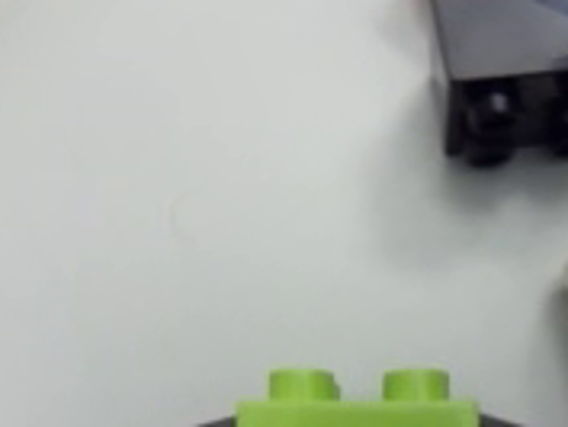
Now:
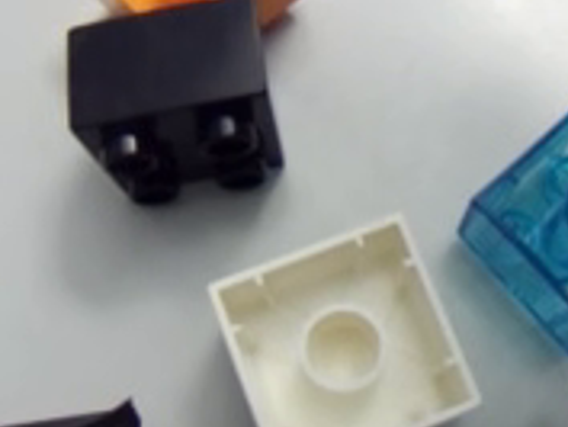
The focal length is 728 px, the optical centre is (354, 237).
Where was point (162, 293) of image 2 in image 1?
[487, 255]
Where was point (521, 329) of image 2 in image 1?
out of view
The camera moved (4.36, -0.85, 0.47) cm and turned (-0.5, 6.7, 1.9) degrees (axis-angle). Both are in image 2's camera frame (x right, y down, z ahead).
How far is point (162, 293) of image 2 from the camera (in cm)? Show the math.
In image 1: (487, 255)
Lens distortion: too large to triangulate
Depth ≈ 12.9 cm
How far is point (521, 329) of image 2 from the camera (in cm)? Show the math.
In image 1: out of view, so can't triangulate
Depth ≈ 12.8 cm
